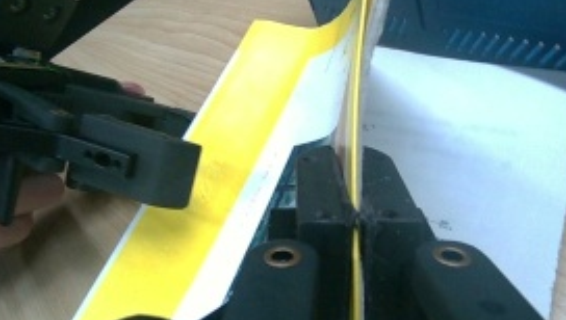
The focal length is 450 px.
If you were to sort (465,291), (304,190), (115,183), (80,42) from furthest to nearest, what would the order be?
(80,42) → (115,183) → (304,190) → (465,291)

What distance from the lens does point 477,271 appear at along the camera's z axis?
0.218 ft

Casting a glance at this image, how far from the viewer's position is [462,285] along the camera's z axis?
0.06 meters

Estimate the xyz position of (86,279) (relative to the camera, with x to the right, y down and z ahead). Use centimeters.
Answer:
(-9.2, 5.6, 21.6)

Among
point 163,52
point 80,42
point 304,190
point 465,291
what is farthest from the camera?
point 80,42

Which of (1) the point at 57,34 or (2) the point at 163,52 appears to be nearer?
(1) the point at 57,34

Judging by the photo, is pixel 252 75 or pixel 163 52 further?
pixel 163 52

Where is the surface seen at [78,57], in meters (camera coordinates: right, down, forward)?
(-0.189, -0.096, 0.425)

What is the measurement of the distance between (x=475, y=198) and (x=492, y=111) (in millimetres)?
45

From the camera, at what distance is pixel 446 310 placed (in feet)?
0.20

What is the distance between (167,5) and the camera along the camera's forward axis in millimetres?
431

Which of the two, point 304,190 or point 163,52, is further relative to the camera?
point 163,52

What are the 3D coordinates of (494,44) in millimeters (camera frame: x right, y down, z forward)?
(94, -51, 196)

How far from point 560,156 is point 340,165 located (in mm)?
104

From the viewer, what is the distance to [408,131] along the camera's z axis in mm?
198

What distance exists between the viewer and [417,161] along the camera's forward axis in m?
0.19

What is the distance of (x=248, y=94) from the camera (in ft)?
0.64

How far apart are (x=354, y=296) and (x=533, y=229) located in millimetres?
102

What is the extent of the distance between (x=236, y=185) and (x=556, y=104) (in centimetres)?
13.3

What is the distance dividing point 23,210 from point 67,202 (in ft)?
0.20

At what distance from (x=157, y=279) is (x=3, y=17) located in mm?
115

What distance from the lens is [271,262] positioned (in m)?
0.07

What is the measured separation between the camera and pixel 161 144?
143 millimetres
